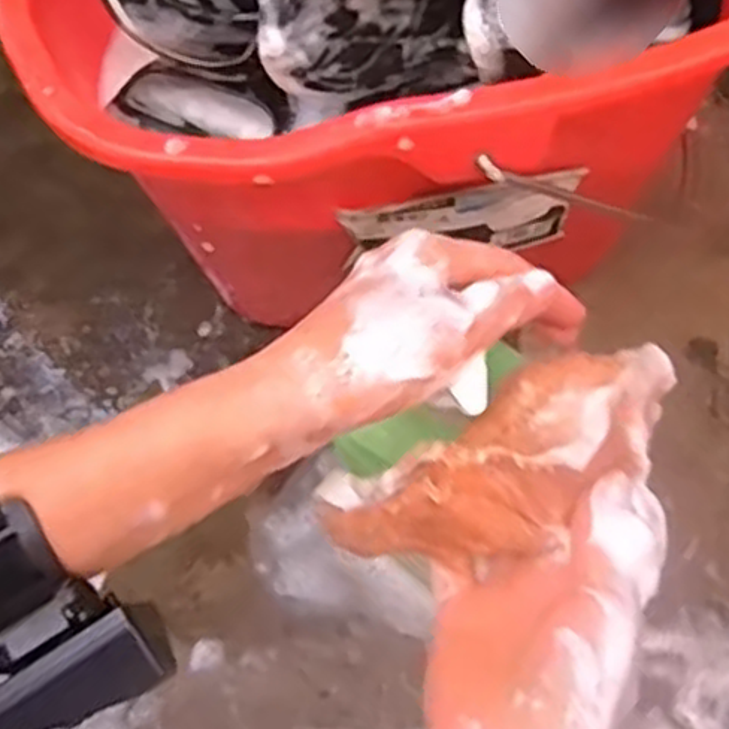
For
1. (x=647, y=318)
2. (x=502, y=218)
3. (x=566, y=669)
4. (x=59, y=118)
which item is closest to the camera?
(x=566, y=669)

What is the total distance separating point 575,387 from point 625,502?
0.159 feet

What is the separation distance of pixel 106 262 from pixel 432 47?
0.338 meters

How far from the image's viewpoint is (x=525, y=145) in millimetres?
442

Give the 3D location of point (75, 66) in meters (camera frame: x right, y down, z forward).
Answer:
(-0.182, -0.189, 0.620)

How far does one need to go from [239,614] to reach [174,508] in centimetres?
29.3

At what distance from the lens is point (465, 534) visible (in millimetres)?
407

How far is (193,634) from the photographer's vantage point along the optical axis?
0.640 metres

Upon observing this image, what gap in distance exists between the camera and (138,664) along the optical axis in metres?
0.363

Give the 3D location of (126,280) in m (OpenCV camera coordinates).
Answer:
(-0.177, -0.064, 0.747)

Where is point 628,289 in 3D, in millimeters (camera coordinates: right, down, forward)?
(191, -55, 703)

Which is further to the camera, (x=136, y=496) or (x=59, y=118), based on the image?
(x=59, y=118)

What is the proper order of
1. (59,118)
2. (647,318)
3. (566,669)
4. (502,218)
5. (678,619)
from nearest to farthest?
(566,669), (59,118), (502,218), (678,619), (647,318)

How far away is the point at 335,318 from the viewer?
1.227 feet

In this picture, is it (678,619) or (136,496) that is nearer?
(136,496)

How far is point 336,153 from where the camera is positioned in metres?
0.437

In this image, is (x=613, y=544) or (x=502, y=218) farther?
(x=502, y=218)

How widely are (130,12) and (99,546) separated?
28.4 cm

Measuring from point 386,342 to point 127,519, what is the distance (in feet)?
0.358

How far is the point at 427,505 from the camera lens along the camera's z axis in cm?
39.6

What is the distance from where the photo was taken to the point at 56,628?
14.34 inches

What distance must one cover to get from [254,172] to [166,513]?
163 mm

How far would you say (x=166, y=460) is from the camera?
1.178ft
